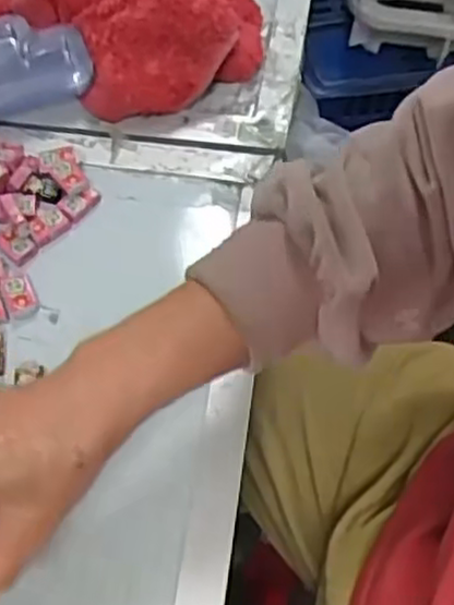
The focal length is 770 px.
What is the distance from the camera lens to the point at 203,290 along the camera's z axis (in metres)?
0.340

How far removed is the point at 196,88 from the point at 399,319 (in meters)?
0.235

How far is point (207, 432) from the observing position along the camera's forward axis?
435 millimetres

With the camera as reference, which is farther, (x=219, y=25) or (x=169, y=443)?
(x=219, y=25)

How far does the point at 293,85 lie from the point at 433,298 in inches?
9.52

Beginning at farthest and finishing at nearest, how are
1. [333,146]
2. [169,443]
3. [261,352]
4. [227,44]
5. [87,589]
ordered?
[333,146] → [227,44] → [169,443] → [87,589] → [261,352]

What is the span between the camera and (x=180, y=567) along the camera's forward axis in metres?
0.405

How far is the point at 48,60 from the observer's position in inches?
20.85

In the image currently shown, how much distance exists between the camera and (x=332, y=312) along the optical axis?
13.26 inches

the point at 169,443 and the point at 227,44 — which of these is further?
the point at 227,44

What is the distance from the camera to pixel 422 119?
0.340m

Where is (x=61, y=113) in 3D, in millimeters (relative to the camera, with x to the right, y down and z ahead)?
(-116, -132, 529)

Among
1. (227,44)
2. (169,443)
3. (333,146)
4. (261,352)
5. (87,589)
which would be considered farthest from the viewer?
(333,146)

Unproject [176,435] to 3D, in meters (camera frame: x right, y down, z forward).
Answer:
(-0.029, 0.075, 0.428)

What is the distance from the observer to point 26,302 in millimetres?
454

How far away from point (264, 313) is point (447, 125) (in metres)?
0.112

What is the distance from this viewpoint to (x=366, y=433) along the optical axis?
1.614 ft

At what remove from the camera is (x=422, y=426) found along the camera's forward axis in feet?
1.545

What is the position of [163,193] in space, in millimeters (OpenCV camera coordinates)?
(-42, -72, 504)

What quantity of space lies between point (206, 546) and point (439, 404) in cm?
16.9

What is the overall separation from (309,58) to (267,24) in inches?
12.96

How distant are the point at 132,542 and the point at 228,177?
9.54 inches
